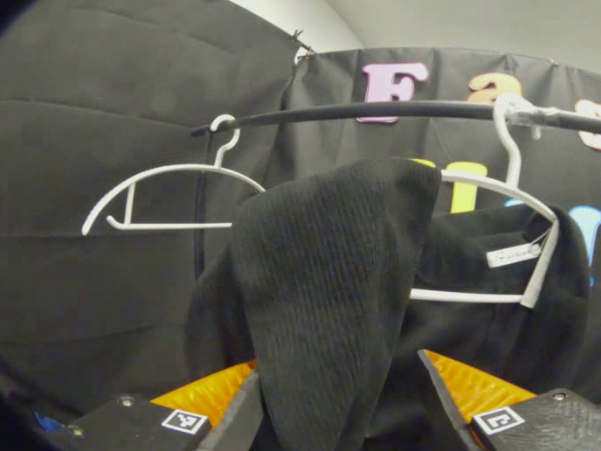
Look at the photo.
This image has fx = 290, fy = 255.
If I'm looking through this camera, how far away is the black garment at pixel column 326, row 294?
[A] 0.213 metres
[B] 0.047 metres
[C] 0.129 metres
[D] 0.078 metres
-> C
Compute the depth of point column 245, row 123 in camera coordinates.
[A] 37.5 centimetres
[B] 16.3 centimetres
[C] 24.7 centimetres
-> A
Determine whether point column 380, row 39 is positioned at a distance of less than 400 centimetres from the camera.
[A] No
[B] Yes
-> B
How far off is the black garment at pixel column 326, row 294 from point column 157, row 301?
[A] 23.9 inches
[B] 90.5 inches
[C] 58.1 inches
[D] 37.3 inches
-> D
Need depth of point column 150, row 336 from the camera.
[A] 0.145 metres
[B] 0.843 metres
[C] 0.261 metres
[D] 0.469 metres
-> B
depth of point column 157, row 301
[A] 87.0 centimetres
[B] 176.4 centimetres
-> A
